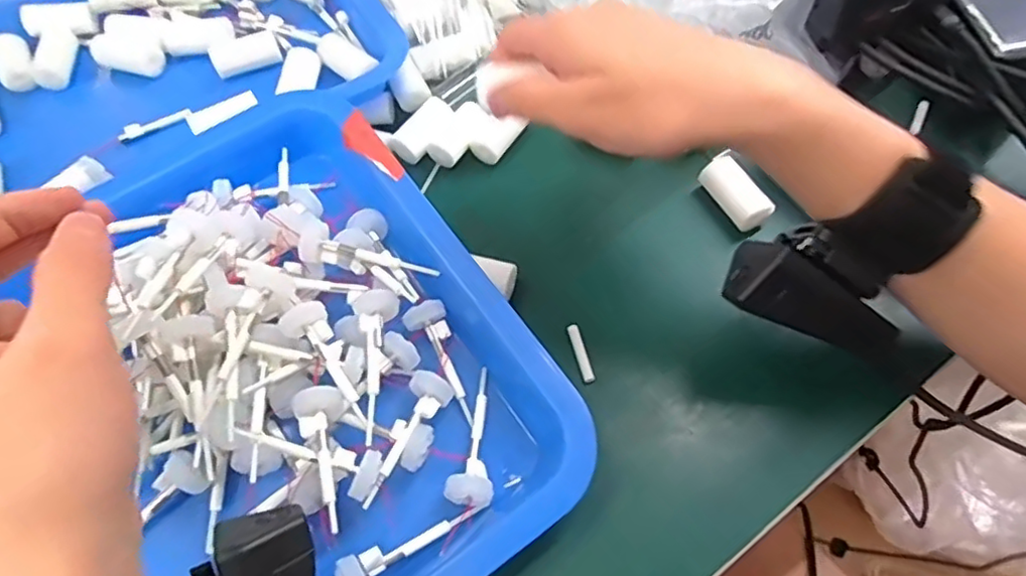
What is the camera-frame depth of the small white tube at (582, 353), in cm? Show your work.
Edges: (571, 323), (590, 383)
Physical size across the line of sight ≈ 3.2 cm
Apparent size = √((590 − 571)² + (383 − 323)²) = 63 px
Focal length ≈ 630 px
Distance = focal length × physical size ÷ apparent size = 630 × 3.2 ÷ 63 = 32.0 cm
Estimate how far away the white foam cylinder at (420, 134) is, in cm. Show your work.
Edges: (444, 101), (399, 156)
Physical size across the line of sight ≈ 4.3 cm
Apparent size = √((444 − 399)² + (156 − 101)²) = 71 px
Distance = focal length × physical size ÷ apparent size = 630 × 4.3 ÷ 71 = 38.2 cm
